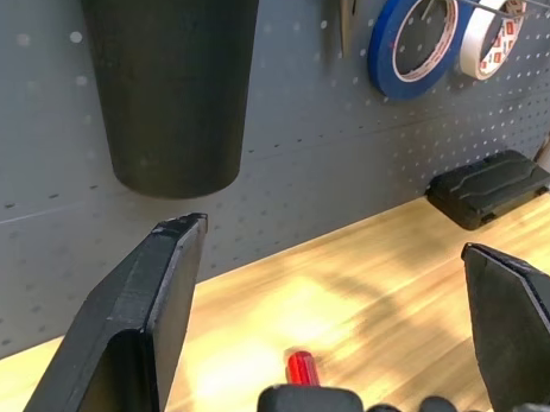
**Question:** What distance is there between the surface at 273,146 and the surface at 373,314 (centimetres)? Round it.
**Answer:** 20 centimetres.

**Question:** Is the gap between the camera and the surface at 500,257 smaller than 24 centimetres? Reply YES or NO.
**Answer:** YES.

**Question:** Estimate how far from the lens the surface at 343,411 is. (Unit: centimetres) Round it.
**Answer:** 6 centimetres.

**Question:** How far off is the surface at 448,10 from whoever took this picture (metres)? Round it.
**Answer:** 0.41 metres.

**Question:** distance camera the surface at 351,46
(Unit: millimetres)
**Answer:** 367 millimetres.

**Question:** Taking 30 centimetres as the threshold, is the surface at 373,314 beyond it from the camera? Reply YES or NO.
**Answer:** YES.

